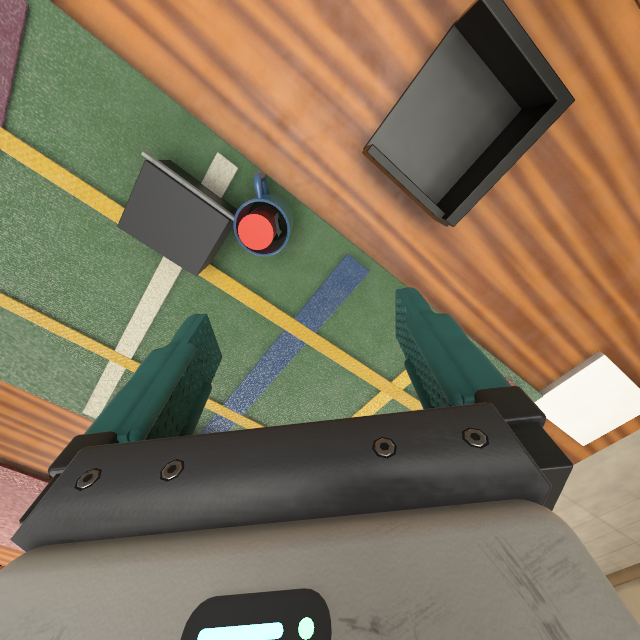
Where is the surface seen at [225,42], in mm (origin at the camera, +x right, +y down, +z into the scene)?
(-141, -414, 439)

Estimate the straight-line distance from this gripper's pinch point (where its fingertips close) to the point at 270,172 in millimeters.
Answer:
460

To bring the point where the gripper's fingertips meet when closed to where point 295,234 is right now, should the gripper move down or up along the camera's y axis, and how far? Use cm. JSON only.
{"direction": "up", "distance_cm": 16.4}

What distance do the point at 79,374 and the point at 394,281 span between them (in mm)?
778

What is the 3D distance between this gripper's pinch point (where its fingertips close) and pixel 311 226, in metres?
0.433

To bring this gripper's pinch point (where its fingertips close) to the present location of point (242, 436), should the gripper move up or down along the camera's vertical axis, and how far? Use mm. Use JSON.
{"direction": "down", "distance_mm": 23}

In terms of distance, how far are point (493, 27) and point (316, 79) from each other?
241 millimetres

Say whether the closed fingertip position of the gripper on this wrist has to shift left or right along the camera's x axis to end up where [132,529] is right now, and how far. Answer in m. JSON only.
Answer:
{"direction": "left", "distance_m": 0.024}

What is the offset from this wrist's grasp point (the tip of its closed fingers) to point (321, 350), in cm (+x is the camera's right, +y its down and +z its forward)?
(1.2, 6.7, 52.0)

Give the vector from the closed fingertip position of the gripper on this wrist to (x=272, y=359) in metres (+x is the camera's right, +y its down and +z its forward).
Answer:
(-0.103, 0.090, 0.534)

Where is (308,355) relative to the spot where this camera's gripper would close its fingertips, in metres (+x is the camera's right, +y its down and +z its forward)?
(-0.019, 0.081, 0.535)

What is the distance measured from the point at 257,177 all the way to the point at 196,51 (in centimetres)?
20.8

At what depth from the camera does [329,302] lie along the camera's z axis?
0.616 meters

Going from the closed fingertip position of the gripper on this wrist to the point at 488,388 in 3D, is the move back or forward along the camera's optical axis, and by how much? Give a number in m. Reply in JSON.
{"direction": "back", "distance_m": 0.074}

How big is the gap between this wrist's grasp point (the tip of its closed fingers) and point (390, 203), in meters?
0.470

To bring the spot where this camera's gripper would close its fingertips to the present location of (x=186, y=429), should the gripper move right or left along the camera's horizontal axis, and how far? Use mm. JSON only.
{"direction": "left", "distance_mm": 43}

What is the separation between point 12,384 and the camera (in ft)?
2.412

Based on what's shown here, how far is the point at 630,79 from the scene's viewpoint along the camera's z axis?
0.457 m

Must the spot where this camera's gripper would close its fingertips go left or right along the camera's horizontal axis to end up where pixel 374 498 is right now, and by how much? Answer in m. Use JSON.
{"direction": "right", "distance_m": 0.017}

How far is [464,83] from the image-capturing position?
450mm
